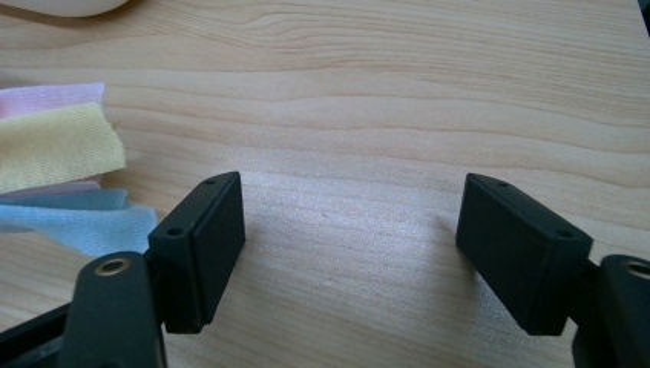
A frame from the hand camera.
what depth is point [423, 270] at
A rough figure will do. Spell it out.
ten centimetres
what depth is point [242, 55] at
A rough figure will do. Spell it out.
fourteen centimetres
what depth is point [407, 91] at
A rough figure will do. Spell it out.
fourteen centimetres
